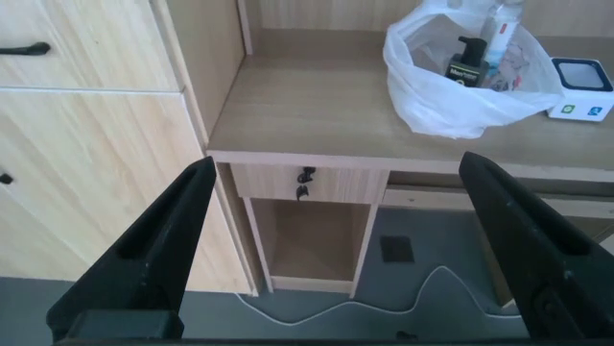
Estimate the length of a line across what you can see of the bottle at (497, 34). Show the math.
Physical span ≈ 4.9 cm
Endpoints: (483, 27), (510, 40)
Apparent span = √((510 − 483)² + (40 − 27)²) = 30 px
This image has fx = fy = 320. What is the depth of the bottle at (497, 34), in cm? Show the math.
Distance = focal length × physical span ÷ apparent span = 320 × 4.9 ÷ 30 = 52.3 cm
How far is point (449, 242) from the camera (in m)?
1.050
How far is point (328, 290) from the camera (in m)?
0.936
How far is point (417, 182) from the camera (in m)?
0.569
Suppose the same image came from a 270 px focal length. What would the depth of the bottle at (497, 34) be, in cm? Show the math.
Distance = focal length × physical span ÷ apparent span = 270 × 4.9 ÷ 30 = 44.1 cm
